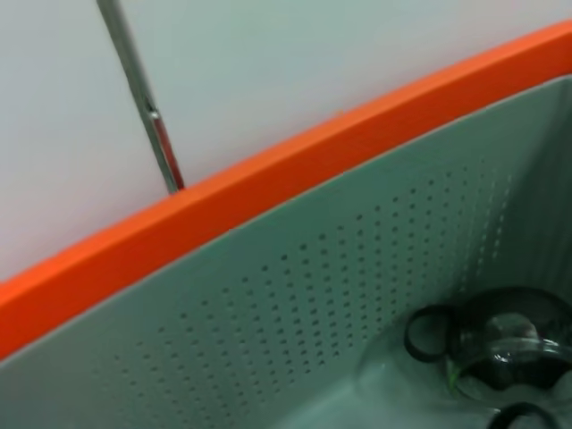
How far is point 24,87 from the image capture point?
16.6 cm

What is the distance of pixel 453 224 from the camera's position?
0.287 metres

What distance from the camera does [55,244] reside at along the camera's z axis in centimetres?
20.4

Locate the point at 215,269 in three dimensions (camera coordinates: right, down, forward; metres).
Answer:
(-0.026, 0.020, 0.216)

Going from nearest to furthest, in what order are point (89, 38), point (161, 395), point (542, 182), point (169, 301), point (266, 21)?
1. point (89, 38)
2. point (266, 21)
3. point (169, 301)
4. point (161, 395)
5. point (542, 182)

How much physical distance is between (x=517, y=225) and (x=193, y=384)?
0.653 feet

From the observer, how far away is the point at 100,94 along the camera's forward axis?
178mm

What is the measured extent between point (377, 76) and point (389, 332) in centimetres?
16.1

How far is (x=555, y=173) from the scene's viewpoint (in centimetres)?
29.0

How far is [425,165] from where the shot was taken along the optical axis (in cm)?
24.4

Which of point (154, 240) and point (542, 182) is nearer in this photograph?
point (154, 240)

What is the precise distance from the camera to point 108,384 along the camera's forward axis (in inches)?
8.82

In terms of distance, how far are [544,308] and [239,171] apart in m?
0.181

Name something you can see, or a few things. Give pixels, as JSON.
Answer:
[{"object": "glass vessel", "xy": [500, 343]}]

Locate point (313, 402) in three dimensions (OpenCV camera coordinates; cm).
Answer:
(2.0, 11.0, 32.8)

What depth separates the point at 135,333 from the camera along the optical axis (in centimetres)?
21.5

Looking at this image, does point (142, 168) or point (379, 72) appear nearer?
point (142, 168)

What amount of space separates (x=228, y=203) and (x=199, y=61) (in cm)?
5.1
